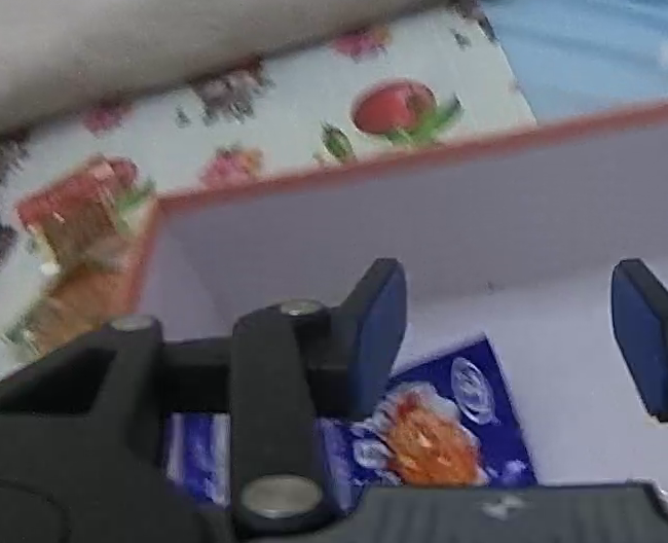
Q1. What is the depth value of the spot at pixel (310, 186)?
A1. 405 mm.

Q2. what's the real distance the spot at pixel (310, 186) to the spot at pixel (149, 287)
A2. 102 mm.

Q3. i need the depth for the spot at pixel (149, 287)
A3. 394 mm.

Q4. What distance separates the spot at pixel (295, 27) from the camera?
A4. 669 mm.

Q5. How much distance lies between the spot at pixel (650, 154) and the spot at pixel (20, 164), point to point?
A5. 574 mm.

Q6. Given the spot at pixel (20, 164) and the spot at pixel (622, 461), return the one closer to the camera.
A6. The spot at pixel (622, 461).

Q7. Say how far the spot at pixel (113, 177) is from the spot at pixel (622, 461).
A7. 465 mm.

Q8. i need the depth for the spot at pixel (650, 154)
A8. 371 mm.

